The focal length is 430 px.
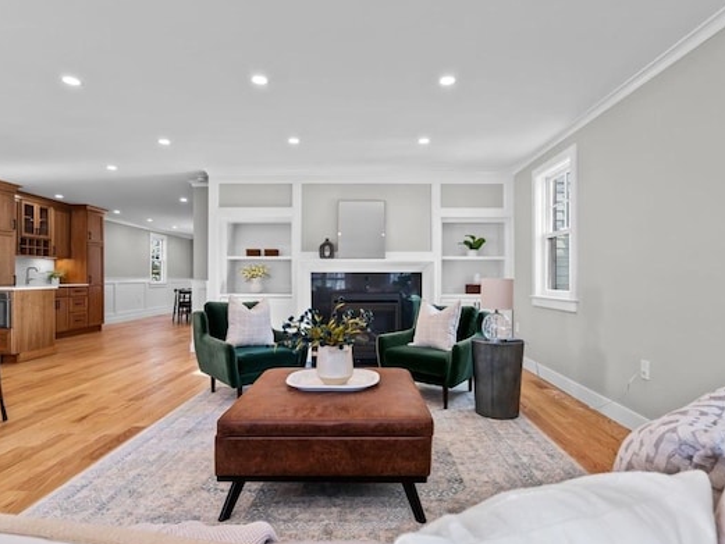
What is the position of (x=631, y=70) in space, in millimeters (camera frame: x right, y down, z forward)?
(1802, -1354, 2853)

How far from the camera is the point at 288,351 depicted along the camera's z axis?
389 centimetres

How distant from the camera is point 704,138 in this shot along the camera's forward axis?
2.42 meters

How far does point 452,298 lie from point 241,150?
3191 mm

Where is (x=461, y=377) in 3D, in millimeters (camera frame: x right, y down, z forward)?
(850, 910, 3684)

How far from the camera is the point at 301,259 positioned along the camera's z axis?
5.57 m

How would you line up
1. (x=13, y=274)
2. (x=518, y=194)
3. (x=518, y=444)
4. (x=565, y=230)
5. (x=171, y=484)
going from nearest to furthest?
(x=171, y=484)
(x=518, y=444)
(x=565, y=230)
(x=518, y=194)
(x=13, y=274)

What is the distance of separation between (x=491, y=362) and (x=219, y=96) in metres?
2.92

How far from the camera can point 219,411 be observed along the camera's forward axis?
11.5 ft

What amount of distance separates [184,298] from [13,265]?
444 centimetres

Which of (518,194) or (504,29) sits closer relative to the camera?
(504,29)

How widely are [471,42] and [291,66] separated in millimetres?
1148

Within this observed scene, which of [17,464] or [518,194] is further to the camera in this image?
[518,194]

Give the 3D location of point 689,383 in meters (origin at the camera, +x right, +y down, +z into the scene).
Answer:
(1.94, 0.66, 2.54)

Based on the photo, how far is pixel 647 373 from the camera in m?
2.90

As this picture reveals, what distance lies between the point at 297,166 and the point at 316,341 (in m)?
3.35

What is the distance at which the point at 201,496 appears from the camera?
7.09 ft

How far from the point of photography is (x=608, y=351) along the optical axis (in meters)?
3.36

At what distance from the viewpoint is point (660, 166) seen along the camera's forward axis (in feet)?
9.14

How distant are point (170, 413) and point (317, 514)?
193 centimetres

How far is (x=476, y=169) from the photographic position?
215 inches

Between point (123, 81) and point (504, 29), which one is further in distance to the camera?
point (123, 81)

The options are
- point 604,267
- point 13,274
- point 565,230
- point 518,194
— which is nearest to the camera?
point 604,267
